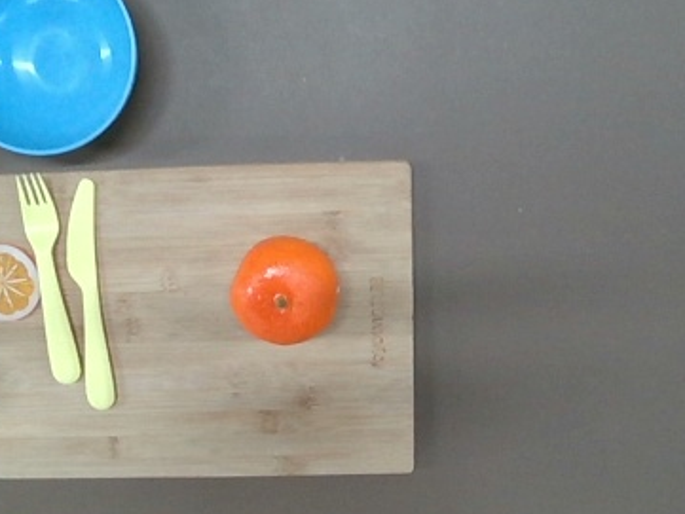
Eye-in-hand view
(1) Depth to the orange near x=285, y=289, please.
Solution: 18.8 inches
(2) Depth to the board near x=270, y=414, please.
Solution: 21.8 inches
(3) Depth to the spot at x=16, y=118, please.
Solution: 19.6 inches
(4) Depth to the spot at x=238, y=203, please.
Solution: 20.8 inches
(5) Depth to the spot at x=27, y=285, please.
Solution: 20.9 inches
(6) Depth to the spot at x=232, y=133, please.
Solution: 21.0 inches
